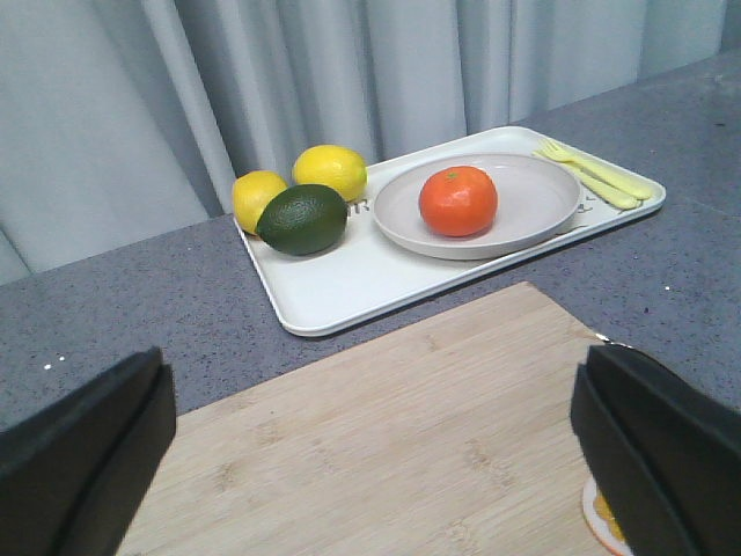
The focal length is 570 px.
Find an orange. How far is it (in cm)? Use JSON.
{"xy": [459, 199], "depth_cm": 49.3}
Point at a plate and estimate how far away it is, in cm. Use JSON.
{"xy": [538, 191], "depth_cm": 58.4}
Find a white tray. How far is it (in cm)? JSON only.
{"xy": [364, 278], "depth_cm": 49.6}
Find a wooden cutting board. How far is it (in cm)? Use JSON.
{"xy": [423, 440], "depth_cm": 33.1}
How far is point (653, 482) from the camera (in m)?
0.077
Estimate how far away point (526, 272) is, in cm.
47.3
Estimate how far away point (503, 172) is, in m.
0.627
